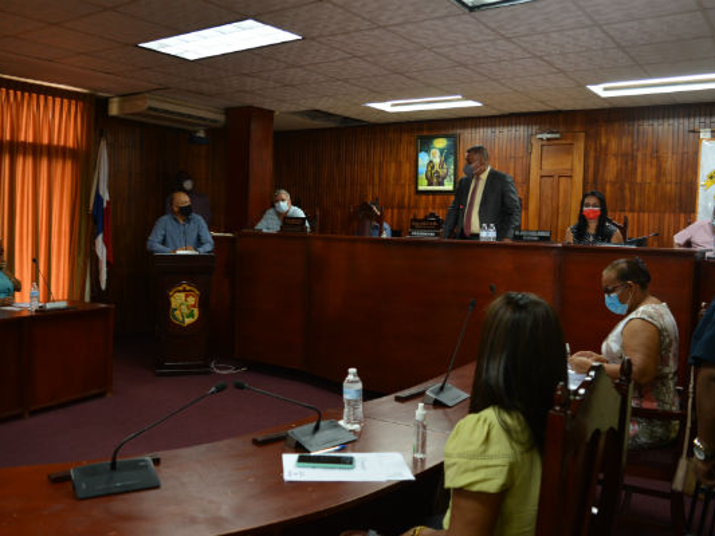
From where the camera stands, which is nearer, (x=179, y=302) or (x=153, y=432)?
(x=153, y=432)

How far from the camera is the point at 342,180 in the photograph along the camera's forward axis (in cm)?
1007

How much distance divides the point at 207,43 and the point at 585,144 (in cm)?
505

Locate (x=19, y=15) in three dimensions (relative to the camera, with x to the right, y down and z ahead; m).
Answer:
(-2.50, -1.87, 4.49)

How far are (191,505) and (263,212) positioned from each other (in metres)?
6.43

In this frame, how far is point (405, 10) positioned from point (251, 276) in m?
3.05

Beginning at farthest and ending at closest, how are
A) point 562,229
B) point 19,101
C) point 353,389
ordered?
point 562,229 > point 19,101 > point 353,389

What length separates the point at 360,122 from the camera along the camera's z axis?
949 centimetres

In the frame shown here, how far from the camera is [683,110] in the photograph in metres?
7.46

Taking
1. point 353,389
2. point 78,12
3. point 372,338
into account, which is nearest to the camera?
point 353,389

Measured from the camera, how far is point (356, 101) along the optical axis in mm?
7662

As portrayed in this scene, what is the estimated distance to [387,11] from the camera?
4256 millimetres

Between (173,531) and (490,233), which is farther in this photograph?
(490,233)

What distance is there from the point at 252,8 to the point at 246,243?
8.39 ft

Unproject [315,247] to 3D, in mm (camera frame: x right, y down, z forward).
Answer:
(-384, -191, 5648)

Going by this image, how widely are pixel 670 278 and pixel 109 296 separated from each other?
21.8 ft

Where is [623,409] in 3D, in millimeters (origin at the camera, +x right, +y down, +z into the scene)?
(686, 366, 1607)

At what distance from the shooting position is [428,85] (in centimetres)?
667

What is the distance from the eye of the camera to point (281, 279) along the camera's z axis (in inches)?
235

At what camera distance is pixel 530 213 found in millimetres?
8445

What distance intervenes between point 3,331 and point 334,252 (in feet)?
8.86

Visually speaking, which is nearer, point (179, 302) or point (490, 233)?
point (490, 233)

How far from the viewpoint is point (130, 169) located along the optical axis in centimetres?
828
